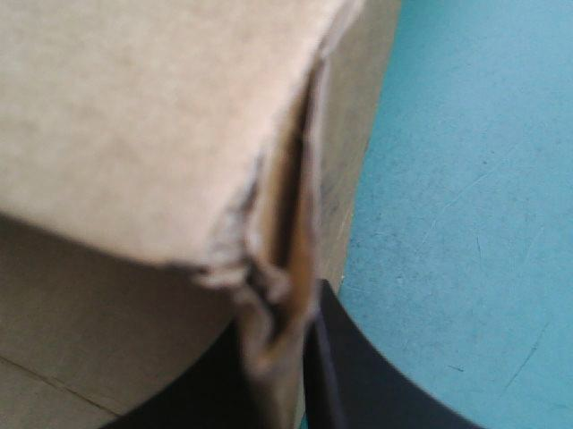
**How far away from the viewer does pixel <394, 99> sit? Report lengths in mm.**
299 millimetres

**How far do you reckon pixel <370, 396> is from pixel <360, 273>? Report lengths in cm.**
17.4 centimetres

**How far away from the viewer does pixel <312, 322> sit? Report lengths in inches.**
3.8 inches

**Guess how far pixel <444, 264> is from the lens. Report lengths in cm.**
23.9 centimetres

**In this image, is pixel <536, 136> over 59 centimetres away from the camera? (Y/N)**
N

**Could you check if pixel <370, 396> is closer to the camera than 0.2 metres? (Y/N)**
Y

